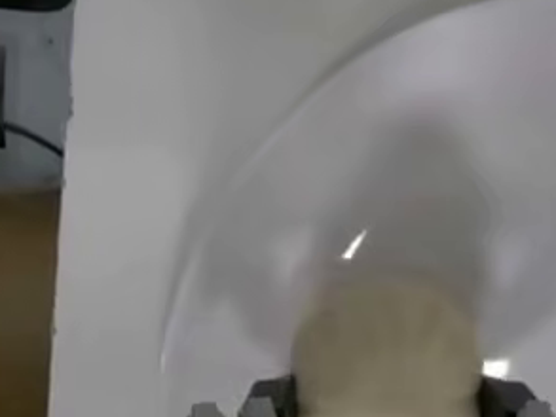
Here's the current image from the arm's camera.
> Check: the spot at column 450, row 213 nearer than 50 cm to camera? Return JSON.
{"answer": true}
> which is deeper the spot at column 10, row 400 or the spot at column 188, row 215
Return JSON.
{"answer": "spot at column 10, row 400"}
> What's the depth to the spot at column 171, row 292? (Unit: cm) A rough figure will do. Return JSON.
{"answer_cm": 25}
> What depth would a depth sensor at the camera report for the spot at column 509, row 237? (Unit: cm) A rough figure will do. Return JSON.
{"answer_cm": 23}
